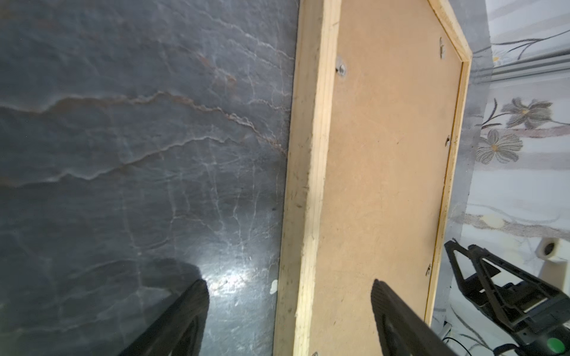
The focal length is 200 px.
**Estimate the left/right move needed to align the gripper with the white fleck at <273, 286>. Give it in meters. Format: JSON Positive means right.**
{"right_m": -0.010}

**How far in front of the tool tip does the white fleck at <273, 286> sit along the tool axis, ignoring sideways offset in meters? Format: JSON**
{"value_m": 0.023}

